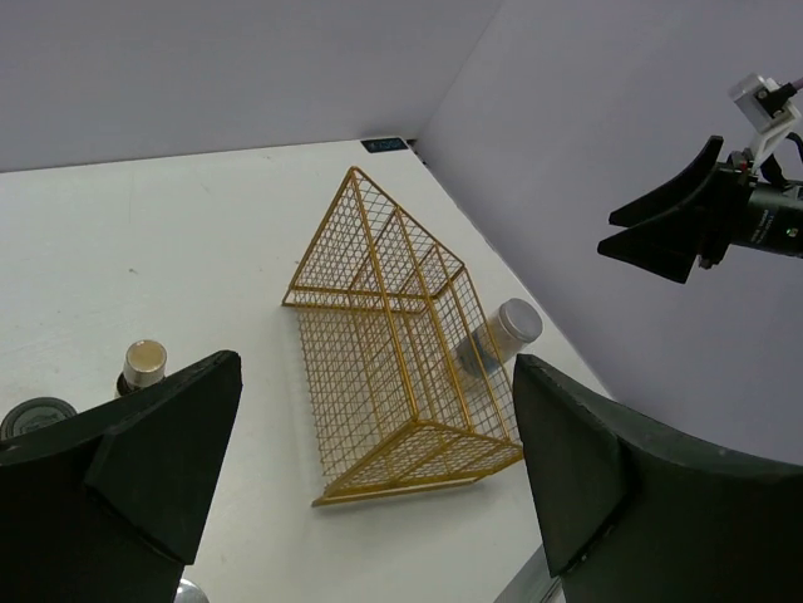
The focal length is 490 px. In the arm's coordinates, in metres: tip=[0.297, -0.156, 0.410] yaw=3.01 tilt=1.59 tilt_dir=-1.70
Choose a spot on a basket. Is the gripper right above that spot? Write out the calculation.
Basket: pixel (383, 298)
Going straight down, the gripper lands at: (183, 590)
Gap right in the image ≈ 0.080 m
Gap up in the image ≈ 0.188 m
Image right, in the arm's axes = (cos(yaw), sin(yaw)) = (cos(3.01), sin(3.01)) = (-0.991, 0.131)
Image up, in the arm's axes = (-sin(yaw), cos(yaw)) = (-0.131, -0.991)
Move = gap right · image right + gap up · image up = 0.080 · (-0.991, 0.131) + 0.188 · (-0.131, -0.991) = (-0.104, -0.176) m
New position = tip + move = (0.297, -0.156) + (-0.104, -0.176) = (0.193, -0.332) m
Length of the move = √((-0.104)² + (-0.176)²) = 0.204 m
Lined up (within 0.02 m)? 0.204 ≥ 0.02, so no
